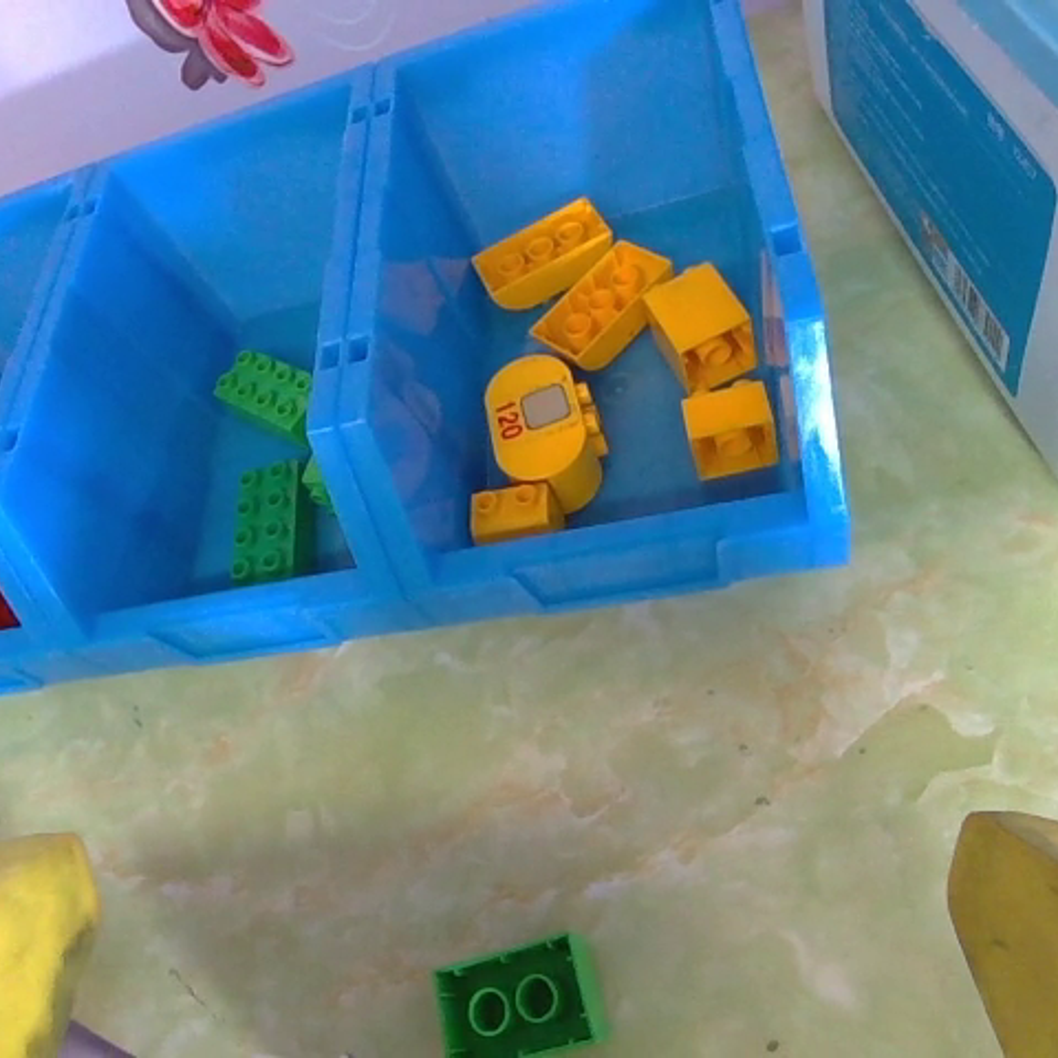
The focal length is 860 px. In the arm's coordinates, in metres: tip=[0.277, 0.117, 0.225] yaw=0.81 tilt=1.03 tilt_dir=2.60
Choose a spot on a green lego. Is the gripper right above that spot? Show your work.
Green lego: pixel (521, 1003)
Going straight down, the gripper lands at: (755, 988)
Gap right in the picture ≈ -0.068 m
Gap up in the picture ≈ -0.003 m
Picture right, in the arm's axes = (cos(yaw), sin(yaw)) = (cos(0.81), sin(0.81)) = (0.689, 0.724)
Picture up, in the arm's axes = (-sin(yaw), cos(yaw)) = (-0.724, 0.689)
Move = gap right · picture right + gap up · picture up = -0.068 · (0.689, 0.724) + (-0.003) · (-0.724, 0.689) = (-0.045, -0.051) m
New position = tip + move = (0.277, 0.117) + (-0.045, -0.051) = (0.232, 0.066) m
Distance to move = √((-0.045)² + (-0.051)²) = 0.068 m
Lined up (within 0.02 m)? 0.068 ≥ 0.02, so no
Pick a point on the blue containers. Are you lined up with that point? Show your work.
Blue containers: pixel (609, 563)
Going straight down, the gripper lands at: (755, 988)
Gap right in the picture ≈ -0.022 m
Gap up in the picture ≈ 0.128 m
Picture right, in the arm's axes = (cos(yaw), sin(yaw)) = (cos(0.81), sin(0.81)) = (0.689, 0.724)
Picture up, in the arm's axes = (-sin(yaw), cos(yaw)) = (-0.724, 0.689)
Move = gap right · picture right + gap up · picture up = -0.022 · (0.689, 0.724) + 0.128 · (-0.724, 0.689) = (-0.108, 0.072) m
New position = tip + move = (0.277, 0.117) + (-0.108, 0.072) = (0.169, 0.189) m
Distance to move = √((-0.108)² + 0.072²) = 0.130 m
Lined up (within 0.02 m)? 0.130 ≥ 0.02, so no
